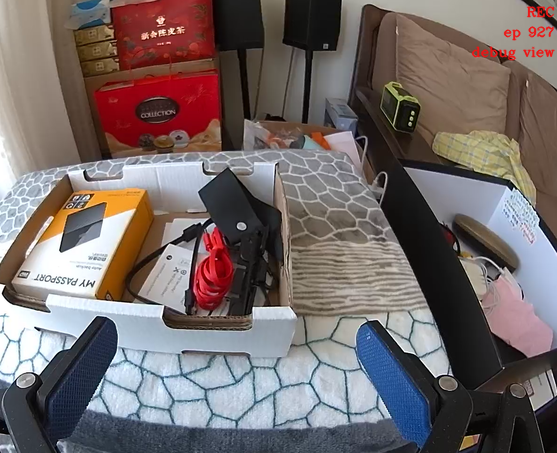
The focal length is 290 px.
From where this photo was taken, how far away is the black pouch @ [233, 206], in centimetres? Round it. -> Maybe 27cm.
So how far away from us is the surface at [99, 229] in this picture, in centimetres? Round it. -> It's roughly 23cm from the lens.
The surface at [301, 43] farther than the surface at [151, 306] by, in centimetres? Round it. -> Looks like 68cm.
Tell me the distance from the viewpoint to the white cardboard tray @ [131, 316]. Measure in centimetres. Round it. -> That's 16cm.
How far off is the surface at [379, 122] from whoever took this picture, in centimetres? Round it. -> I'd estimate 71cm.
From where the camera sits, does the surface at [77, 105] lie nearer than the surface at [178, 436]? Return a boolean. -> False
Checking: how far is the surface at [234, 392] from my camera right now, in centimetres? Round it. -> Estimated at 18cm.
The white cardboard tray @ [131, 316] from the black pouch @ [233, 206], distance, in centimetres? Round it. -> About 14cm apart.
